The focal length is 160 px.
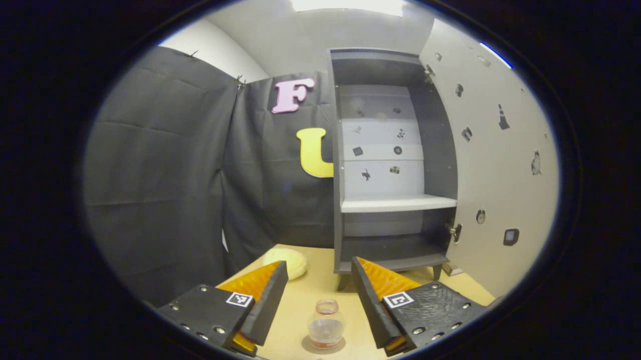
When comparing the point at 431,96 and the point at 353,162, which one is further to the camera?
the point at 353,162

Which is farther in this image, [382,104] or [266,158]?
[266,158]

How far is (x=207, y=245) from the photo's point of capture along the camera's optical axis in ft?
2.217

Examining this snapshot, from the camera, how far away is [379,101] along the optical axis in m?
0.658

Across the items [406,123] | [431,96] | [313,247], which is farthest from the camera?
[313,247]

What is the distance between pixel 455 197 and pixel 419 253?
249mm

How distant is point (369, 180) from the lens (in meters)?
0.697

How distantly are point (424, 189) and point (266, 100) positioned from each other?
3.659 ft

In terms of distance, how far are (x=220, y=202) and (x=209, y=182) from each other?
0.157 m

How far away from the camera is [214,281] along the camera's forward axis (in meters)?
0.621

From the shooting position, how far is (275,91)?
36.71 inches

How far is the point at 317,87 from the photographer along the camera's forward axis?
91.0cm

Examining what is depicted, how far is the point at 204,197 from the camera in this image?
0.724 m

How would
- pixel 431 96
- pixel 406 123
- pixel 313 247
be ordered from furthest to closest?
1. pixel 313 247
2. pixel 406 123
3. pixel 431 96

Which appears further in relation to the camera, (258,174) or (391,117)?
(258,174)

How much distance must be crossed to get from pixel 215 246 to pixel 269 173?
0.608m

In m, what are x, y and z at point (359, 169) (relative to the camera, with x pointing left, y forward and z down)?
(-0.180, 0.704, -0.059)

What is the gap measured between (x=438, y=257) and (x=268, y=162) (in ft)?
3.100

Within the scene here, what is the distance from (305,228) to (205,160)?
734 mm

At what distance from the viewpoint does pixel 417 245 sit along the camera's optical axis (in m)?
0.489

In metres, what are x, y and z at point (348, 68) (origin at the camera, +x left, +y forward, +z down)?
(-0.116, 0.496, -0.521)

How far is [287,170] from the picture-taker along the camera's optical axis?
853mm

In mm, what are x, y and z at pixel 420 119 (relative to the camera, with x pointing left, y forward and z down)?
(-465, 586, -321)
